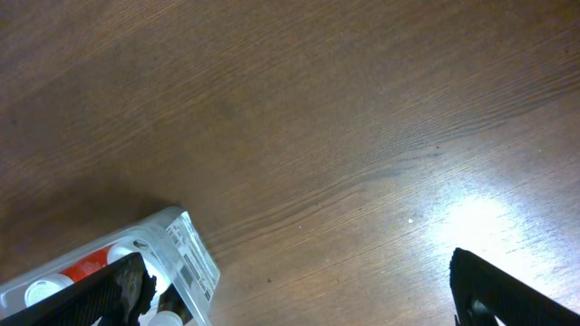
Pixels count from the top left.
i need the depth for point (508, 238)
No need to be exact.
352 mm

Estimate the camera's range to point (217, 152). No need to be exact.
339 mm

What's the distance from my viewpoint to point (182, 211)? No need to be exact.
341 mm

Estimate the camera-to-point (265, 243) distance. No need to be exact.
360 mm

